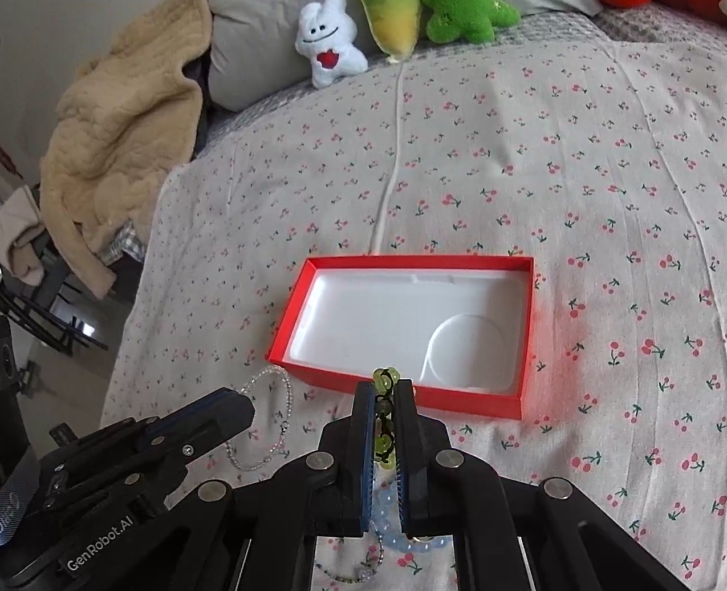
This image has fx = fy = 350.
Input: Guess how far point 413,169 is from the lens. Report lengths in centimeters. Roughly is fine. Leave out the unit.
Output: 37
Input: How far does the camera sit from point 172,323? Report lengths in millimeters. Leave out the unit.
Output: 451
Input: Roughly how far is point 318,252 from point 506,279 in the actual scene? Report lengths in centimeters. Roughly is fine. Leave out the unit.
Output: 21
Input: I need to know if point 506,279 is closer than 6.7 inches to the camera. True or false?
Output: false
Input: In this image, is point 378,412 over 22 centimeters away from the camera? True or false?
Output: false
